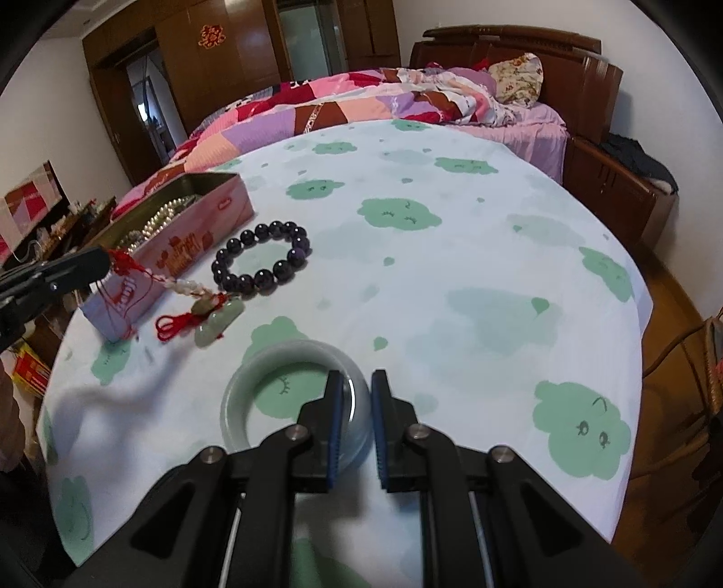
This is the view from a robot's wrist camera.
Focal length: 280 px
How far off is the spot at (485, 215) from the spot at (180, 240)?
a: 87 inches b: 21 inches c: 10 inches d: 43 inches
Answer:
c: 10 inches
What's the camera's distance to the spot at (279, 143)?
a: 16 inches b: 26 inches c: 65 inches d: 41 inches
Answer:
a: 16 inches
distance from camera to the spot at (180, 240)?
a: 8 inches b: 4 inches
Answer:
a: 8 inches
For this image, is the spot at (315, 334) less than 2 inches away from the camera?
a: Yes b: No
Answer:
b: No
